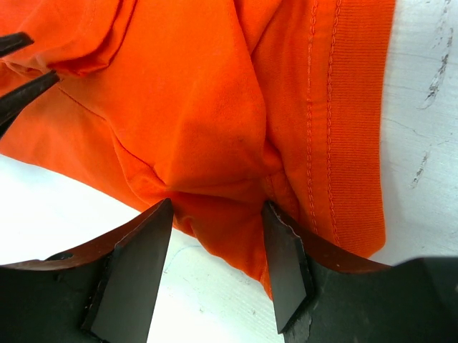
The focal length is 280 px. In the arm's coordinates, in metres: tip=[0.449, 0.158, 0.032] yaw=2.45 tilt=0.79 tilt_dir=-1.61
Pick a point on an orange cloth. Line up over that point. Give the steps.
Orange cloth: pixel (223, 106)
Going straight down, the gripper lands at: (217, 206)
Offset right in the image ≈ 0.011 m
Offset up in the image ≈ 0.053 m
Image right, in the arm's axes = (cos(yaw), sin(yaw)) = (cos(2.45), sin(2.45)) = (-0.770, 0.638)
Image up, in the arm's axes = (-sin(yaw), cos(yaw)) = (-0.638, -0.770)
Move = offset right × image right + offset up × image up = 0.011 × (-0.770, 0.638) + 0.053 × (-0.638, -0.770) = (-0.042, -0.034) m
New position = tip + move = (0.449, 0.158) + (-0.042, -0.034) = (0.407, 0.124) m
Length of the move = √((-0.042)² + (-0.034)²) = 0.054 m
Lined up before moving (within 0.02 m)? 0.054 ≥ 0.02, so no
